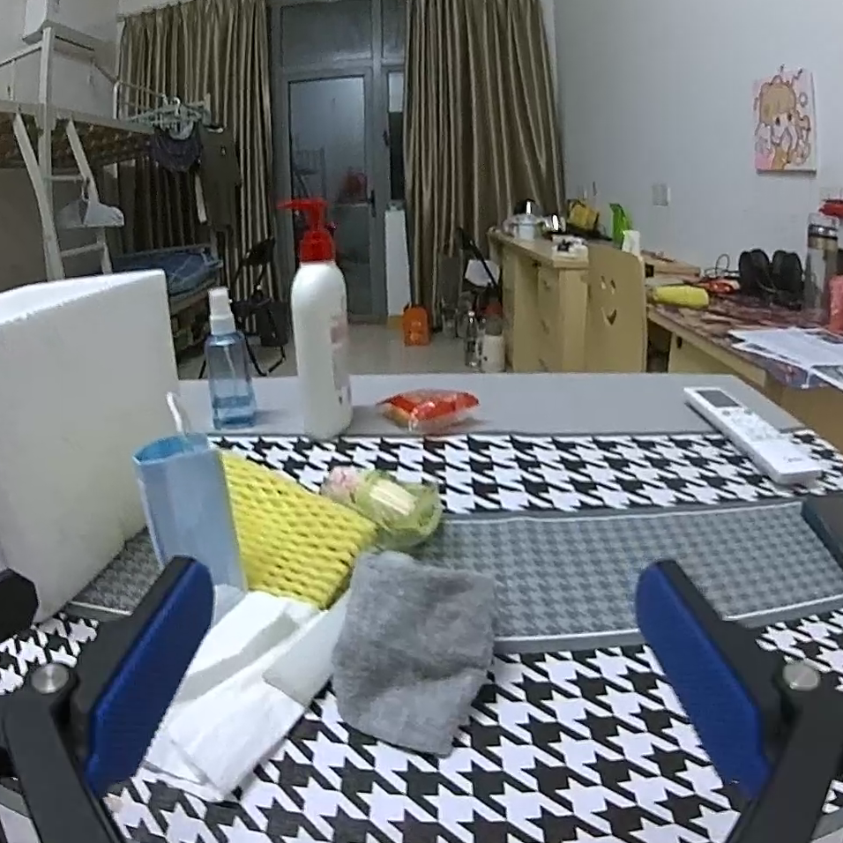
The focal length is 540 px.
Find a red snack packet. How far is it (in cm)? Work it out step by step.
Location: (428, 408)
Edge pixels: (380, 410), (475, 410)
Apparent span = 475 - 380 = 95 px
Actual span ~ 8.6 cm
Distance from the camera = focal length * actual span / apparent span = 540 * 8.6 / 95 = 48.9 cm
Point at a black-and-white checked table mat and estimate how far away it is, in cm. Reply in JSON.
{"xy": [423, 764], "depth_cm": 17.4}
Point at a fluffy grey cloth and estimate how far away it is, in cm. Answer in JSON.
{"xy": [414, 649], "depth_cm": 19.5}
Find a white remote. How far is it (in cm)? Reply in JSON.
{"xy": [749, 433], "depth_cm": 39.8}
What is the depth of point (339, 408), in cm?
44.8
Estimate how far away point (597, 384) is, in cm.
56.6
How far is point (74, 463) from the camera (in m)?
0.253
